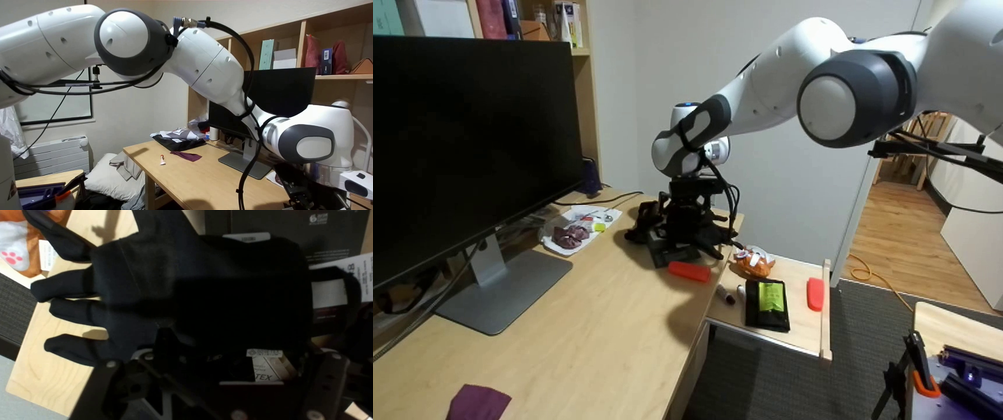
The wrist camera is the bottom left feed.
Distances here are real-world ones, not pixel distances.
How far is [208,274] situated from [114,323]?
0.077 m

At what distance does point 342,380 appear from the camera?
0.090 meters

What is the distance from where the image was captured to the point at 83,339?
0.545 ft

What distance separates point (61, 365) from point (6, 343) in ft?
3.897

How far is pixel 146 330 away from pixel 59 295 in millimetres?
90

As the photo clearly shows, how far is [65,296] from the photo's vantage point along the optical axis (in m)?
0.182

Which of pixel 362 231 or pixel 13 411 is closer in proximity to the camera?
pixel 362 231

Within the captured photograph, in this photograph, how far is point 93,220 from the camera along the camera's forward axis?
17.0 centimetres

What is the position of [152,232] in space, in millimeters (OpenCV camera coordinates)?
(-25, -58, 148)

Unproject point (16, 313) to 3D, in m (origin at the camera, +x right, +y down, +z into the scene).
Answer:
(-0.848, -0.010, 1.060)

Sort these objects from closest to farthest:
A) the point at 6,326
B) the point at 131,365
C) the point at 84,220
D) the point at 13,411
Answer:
the point at 131,365 → the point at 84,220 → the point at 13,411 → the point at 6,326

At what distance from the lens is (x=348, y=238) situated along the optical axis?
16.9 centimetres

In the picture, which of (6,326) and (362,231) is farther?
(6,326)

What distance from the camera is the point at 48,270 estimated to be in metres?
0.232

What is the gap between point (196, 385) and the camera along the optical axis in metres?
0.086

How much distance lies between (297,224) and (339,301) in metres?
0.066

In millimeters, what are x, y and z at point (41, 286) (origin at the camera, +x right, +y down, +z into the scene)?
(-125, -25, 183)

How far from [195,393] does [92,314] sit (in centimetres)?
12.2

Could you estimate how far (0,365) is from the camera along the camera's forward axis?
40.24 inches

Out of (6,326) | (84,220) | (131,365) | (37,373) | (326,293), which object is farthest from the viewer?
(6,326)

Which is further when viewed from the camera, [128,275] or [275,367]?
[275,367]

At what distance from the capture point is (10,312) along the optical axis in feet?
3.469

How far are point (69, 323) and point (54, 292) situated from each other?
3.9 cm
